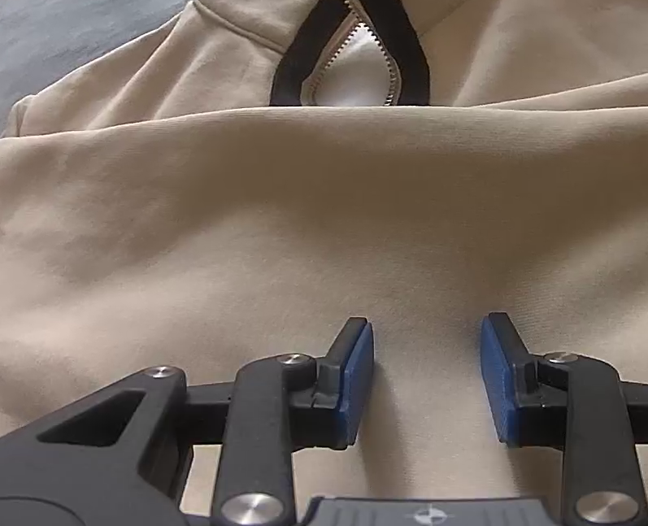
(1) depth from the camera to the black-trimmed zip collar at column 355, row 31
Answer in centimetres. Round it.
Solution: about 25 centimetres
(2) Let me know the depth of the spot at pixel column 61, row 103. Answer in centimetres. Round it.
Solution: about 29 centimetres
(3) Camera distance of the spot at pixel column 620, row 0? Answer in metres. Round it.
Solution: about 0.18 metres
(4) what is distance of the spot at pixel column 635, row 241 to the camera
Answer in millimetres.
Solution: about 139 millimetres
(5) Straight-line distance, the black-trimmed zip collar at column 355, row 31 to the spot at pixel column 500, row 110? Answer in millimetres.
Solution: about 105 millimetres
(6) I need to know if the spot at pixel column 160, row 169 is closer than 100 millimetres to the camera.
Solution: no
